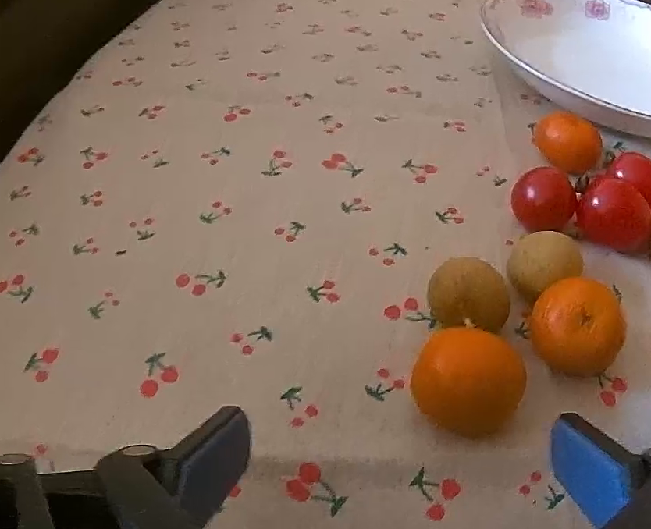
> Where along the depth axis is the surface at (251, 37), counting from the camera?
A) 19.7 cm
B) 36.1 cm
B
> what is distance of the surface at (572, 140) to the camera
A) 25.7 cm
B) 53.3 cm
A
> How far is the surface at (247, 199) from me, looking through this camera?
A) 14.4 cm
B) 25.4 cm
B
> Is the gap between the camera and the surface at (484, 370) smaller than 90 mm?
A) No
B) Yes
A
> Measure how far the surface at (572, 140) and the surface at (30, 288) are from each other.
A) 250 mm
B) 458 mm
A
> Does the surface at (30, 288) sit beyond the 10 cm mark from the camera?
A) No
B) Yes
B
